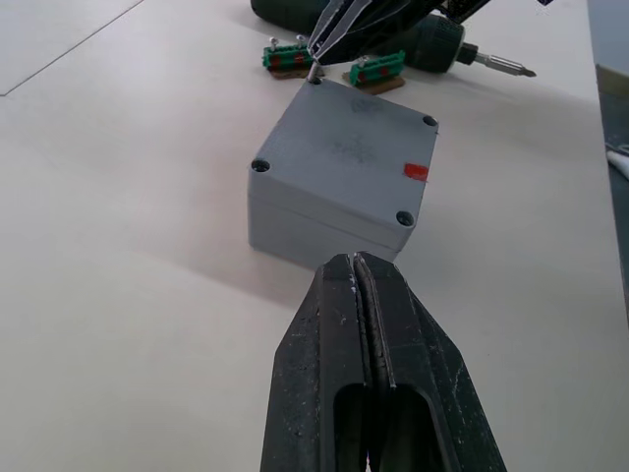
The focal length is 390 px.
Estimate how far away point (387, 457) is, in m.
0.062
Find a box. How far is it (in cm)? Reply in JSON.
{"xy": [294, 218], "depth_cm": 17.4}
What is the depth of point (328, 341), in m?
0.063
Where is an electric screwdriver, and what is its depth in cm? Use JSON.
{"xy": [433, 44], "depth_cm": 29.6}
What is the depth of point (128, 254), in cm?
19.2
